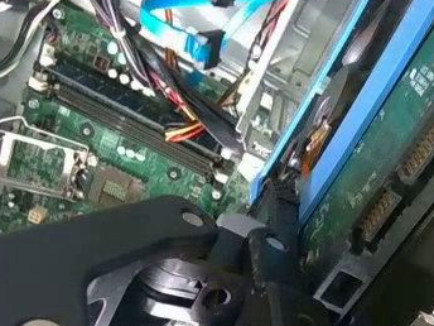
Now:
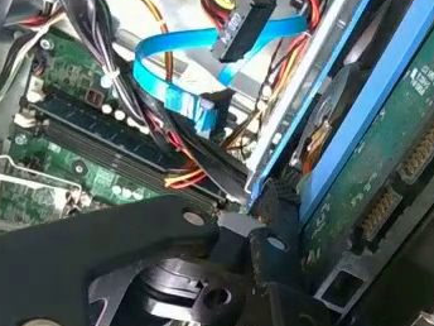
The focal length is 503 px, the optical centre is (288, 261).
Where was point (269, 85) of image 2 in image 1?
[258, 45]
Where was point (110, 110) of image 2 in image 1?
[116, 75]
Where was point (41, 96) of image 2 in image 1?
[53, 60]
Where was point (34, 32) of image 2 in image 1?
[47, 1]
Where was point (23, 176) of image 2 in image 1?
[35, 136]
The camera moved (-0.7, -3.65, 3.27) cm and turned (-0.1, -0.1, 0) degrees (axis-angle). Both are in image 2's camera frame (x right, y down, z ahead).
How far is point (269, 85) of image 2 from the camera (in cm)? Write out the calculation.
Match in image 1: (258, 45)
Lens distortion: small
With the camera's turn undone = (258, 45) rotated by (0.1, 0.1, 0) degrees = (259, 44)
Disparity in y = 44 - 85 = -41 px
Pixels from centre = 44 - 261 = -217 px
Depth = (focal length * move down - pixels from centre * move ahead) / disparity = (503 * (-3.65) - (-217) * 3.27) / (-41) = (-1835.95 - (-709.59)) / (-41) = -1126.36 / (-41) = 27.5 cm
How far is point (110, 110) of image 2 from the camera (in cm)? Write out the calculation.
Match in image 1: (116, 75)
Lens distortion: small
With the camera's turn undone = (116, 75) rotated by (0.1, 0.1, 0) degrees = (117, 74)
Disparity in y = 74 - 110 = -36 px
Pixels from centre = 74 - 261 = -187 px
Depth = (focal length * move down - pixels from centre * move ahead) / disparity = (503 * (-3.65) - (-187) * 3.27) / (-36) = (-1835.95 - (-611.49)) / (-36) = -1224.46 / (-36) = 34.0 cm
